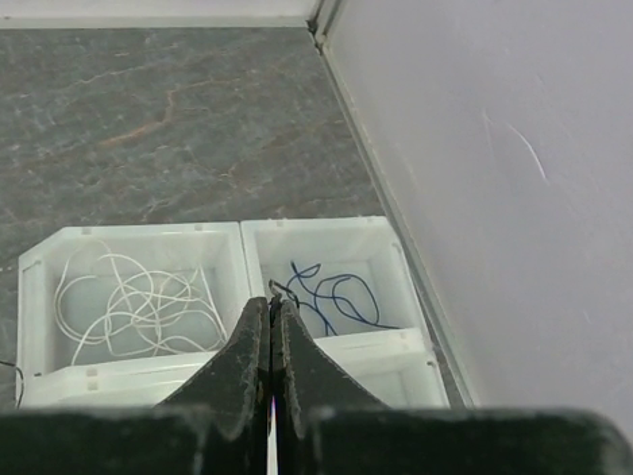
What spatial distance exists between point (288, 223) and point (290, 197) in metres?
0.114

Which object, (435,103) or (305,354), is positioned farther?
(435,103)

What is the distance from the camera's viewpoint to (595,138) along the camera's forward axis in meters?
0.423

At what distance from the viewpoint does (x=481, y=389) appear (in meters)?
0.579

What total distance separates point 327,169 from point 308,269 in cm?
13.9

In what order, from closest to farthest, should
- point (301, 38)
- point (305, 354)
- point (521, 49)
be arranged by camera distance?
point (305, 354) < point (521, 49) < point (301, 38)

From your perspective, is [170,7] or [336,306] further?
[170,7]

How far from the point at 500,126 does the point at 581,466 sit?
512mm

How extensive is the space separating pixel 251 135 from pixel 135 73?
0.490 feet

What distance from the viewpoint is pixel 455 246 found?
58.7cm

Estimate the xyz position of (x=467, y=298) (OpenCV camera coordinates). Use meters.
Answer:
(0.162, 0.066, 0.580)

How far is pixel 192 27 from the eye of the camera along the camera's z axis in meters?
0.649

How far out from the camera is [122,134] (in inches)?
21.48

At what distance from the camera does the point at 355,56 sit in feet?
2.319

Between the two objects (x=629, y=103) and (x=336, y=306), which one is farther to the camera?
(x=336, y=306)

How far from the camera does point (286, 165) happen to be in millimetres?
596

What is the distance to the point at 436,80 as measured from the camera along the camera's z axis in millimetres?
576

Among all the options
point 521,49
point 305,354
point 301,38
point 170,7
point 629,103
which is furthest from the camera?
point 301,38

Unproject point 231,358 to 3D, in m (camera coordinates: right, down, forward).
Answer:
(-0.016, 0.023, 0.100)

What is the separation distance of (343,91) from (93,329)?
430 mm

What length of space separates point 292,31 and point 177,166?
27.6 cm

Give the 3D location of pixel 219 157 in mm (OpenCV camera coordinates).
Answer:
(-106, -87, 571)

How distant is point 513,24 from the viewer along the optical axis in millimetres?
477
